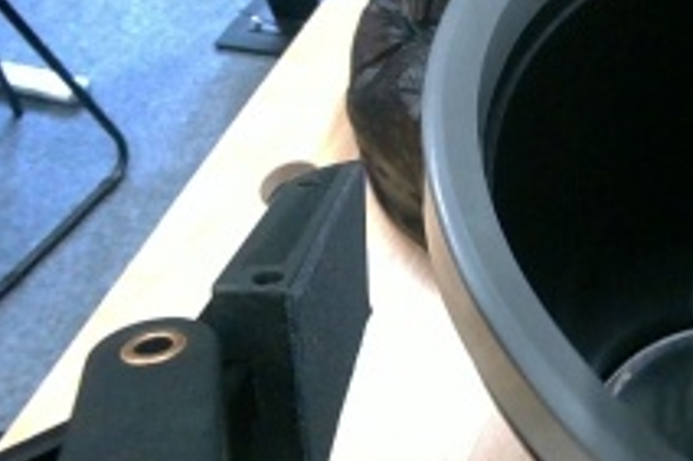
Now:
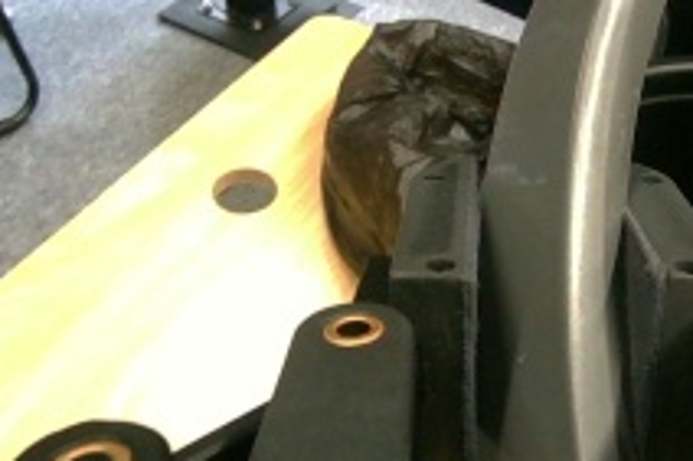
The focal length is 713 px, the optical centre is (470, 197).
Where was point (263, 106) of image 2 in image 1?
[293, 98]
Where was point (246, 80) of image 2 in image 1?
[273, 77]
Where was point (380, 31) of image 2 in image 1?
out of view
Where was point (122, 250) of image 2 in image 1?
[186, 272]
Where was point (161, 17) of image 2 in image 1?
[218, 46]
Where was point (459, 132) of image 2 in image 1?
hidden
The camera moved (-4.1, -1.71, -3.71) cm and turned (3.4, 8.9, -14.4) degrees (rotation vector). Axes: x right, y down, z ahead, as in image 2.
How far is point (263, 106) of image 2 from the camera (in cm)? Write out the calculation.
In image 1: (293, 98)
Lens distortion: small
Corrected for the turn = (293, 98) rotated by (-3.4, -8.9, 14.4) degrees = (200, 80)
Parallax in x = 200 - 263 = -63 px
Pixels from centre = 200 - 470 = -270 px
Depth = (focal length * move right - pixels from centre * move ahead) / parallax = (713 * (-4.1) - (-270) * (-3.71)) / (-63) = (-2923.3 - 1001.7) / (-63) = -3925 / (-63) = 62.3 cm
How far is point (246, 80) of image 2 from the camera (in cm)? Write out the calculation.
In image 1: (273, 77)
Lens distortion: small
Corrected for the turn = (273, 77) rotated by (-3.4, -8.9, 14.4) degrees = (185, 53)
Parallax in x = 185 - 246 = -61 px
Pixels from centre = 185 - 470 = -285 px
Depth = (focal length * move right - pixels from centre * move ahead) / parallax = (713 * (-4.1) - (-285) * (-3.71)) / (-61) = (-2923.3 - 1057.35) / (-61) = -3980.65 / (-61) = 65.3 cm
